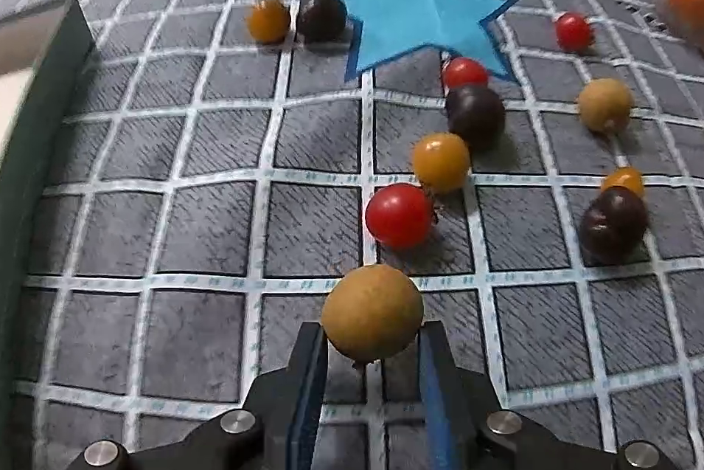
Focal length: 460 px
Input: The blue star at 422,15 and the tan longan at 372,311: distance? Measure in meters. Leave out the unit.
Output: 0.184
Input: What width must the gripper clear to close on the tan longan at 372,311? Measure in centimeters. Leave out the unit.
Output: 2.7
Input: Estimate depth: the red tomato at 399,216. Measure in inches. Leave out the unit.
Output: 5.8
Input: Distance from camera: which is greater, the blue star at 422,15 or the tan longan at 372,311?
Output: blue star
